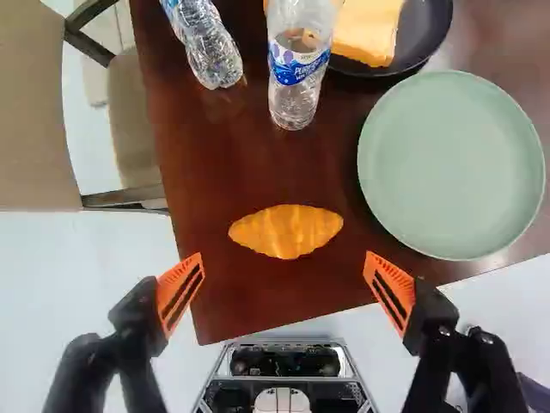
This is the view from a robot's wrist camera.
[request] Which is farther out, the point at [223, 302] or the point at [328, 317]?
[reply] point at [328, 317]
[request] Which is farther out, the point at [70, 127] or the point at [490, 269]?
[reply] point at [70, 127]
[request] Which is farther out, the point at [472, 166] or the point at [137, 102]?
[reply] point at [137, 102]
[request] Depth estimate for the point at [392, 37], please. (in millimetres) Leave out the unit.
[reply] 263
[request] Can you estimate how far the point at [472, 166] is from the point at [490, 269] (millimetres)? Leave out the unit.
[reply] 143
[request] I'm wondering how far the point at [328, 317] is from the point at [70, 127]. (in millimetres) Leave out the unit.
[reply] 1624
